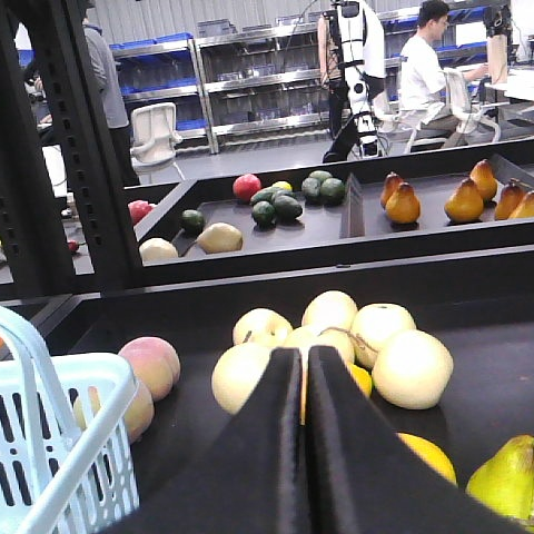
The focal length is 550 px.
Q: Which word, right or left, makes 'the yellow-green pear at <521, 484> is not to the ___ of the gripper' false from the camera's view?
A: Right
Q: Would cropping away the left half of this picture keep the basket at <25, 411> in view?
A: No
